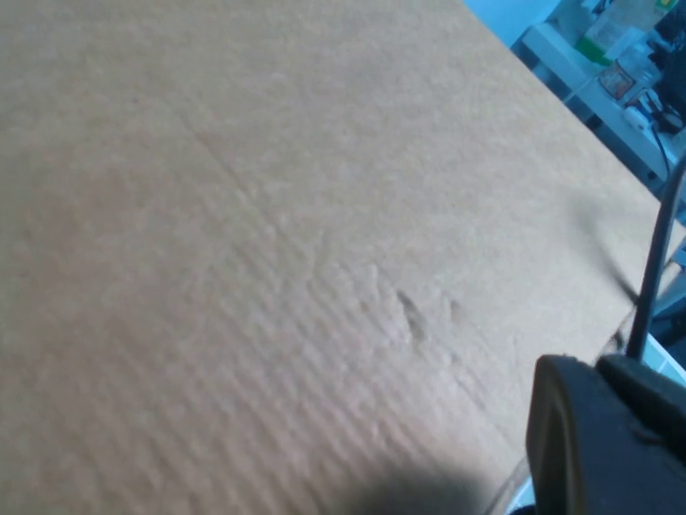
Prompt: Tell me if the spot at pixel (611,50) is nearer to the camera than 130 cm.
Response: yes

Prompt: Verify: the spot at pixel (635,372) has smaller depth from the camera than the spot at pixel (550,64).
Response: yes

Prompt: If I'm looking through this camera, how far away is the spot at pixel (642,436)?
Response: 8.8 cm

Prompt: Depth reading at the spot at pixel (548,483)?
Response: 10.6 cm

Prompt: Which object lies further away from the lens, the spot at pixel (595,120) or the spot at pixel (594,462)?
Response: the spot at pixel (595,120)

